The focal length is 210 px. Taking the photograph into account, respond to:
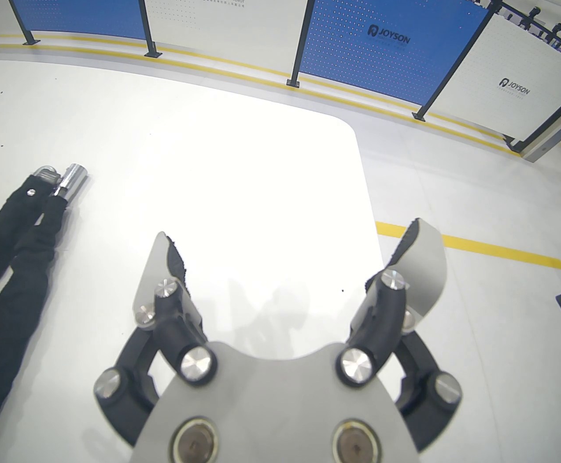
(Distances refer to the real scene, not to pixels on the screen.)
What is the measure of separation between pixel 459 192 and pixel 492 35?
1373mm

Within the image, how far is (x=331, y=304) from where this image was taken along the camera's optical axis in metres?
0.22

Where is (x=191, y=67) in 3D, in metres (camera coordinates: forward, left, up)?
(1.950, 0.876, 1.616)

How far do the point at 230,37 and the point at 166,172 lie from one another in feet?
7.81

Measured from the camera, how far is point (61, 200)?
204mm

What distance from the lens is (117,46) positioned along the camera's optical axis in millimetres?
1973

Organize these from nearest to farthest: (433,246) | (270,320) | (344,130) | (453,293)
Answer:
(433,246)
(270,320)
(344,130)
(453,293)

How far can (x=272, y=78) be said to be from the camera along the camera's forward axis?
206.2 cm

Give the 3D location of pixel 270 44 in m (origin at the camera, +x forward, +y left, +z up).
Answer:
(1.855, 0.096, 1.760)

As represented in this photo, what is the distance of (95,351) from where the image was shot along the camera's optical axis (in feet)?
0.53

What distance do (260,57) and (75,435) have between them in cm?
262.3

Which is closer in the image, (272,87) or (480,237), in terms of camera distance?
(480,237)

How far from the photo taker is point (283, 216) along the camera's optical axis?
26.6 cm

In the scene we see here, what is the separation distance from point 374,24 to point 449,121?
1.38 meters

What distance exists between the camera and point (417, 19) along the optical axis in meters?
1.52

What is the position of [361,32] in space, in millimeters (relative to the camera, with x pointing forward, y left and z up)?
(1697, -712, 1740)

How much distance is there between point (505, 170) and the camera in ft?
6.36

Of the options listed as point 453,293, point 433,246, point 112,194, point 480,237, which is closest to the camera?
point 433,246

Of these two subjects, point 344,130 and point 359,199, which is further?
point 344,130

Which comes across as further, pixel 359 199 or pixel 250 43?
pixel 250 43

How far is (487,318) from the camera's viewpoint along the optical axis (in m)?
1.06

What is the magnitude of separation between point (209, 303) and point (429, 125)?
2790 millimetres

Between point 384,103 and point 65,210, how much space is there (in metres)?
2.78
